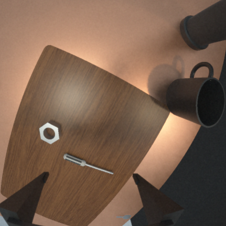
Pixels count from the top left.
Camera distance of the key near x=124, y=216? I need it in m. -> Roughly 0.336 metres.
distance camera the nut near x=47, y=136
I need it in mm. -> About 248 millimetres.
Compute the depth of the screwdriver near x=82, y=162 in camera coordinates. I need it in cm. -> 26.7 centimetres, roughly.
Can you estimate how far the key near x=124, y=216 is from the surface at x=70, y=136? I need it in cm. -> About 31.1 centimetres, straight-line.
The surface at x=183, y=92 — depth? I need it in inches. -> The surface at x=183, y=92 sits about 8.7 inches away.
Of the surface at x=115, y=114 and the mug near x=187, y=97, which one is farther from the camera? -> The surface at x=115, y=114 is further away.
